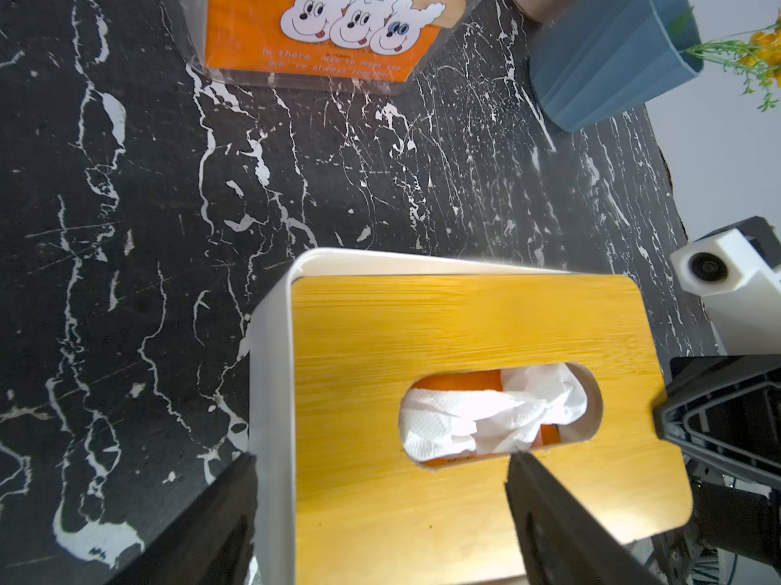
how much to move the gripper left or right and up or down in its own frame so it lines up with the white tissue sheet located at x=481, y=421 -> 4.4 centimetres to the right / 3.5 centimetres down
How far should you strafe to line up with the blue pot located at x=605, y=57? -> 20.8 centimetres to the right
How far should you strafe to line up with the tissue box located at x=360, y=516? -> 1.0 centimetres to the left
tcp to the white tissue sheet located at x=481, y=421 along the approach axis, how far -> 4.9 centimetres
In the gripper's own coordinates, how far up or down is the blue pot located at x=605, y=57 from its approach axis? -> 13.0 centimetres up
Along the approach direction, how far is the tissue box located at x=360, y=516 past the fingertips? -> 1.2 centimetres
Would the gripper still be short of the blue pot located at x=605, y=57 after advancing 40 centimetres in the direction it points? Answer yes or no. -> no
